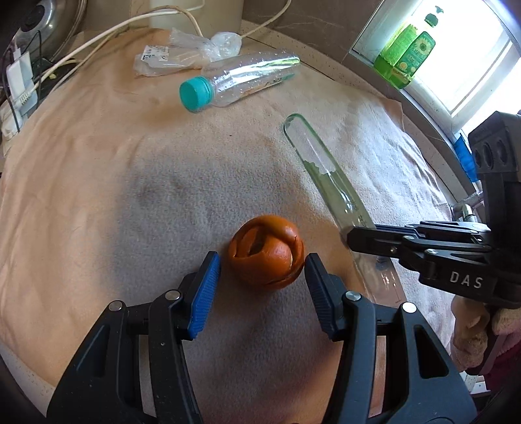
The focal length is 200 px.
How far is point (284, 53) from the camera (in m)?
0.218
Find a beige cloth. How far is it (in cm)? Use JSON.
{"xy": [98, 183], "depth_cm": 11.8}
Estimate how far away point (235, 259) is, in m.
0.106
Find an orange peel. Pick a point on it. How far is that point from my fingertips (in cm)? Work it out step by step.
Where the fingertips would meet: pixel (260, 259), depth ≈ 13.1 cm
Orange peel: pixel (265, 252), depth ≈ 10.3 cm
Ahead = object depth - fingertip depth = 10.3 - 13.1 = -2.8 cm
Right of the fingertips ≈ 0.3 cm
Down from the fingertips ≈ -1.1 cm
Total distance = √(ahead² + right² + down²) = √((-2.8)² + 0.3² + (-1.1)²) = 3.0 cm
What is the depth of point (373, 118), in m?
0.293
